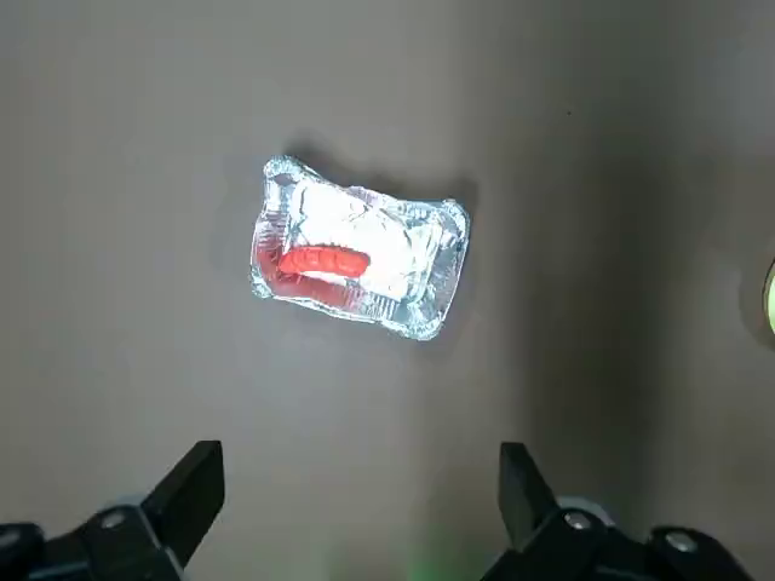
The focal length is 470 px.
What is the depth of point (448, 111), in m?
0.508
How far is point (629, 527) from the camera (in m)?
0.624
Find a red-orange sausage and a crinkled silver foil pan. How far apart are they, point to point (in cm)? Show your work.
Red-orange sausage: pixel (313, 262), depth ≈ 53.5 cm
Crinkled silver foil pan: pixel (412, 248), depth ≈ 52.3 cm
Difference in the image plane ≈ 11.3 cm
Depth difference = 53.5 − 52.3 = 1.2 cm
Straight-line distance = √(difference in the image plane² + depth difference²) = √(11.3² + 1.2²) = 11.4 cm
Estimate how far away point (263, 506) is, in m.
0.638
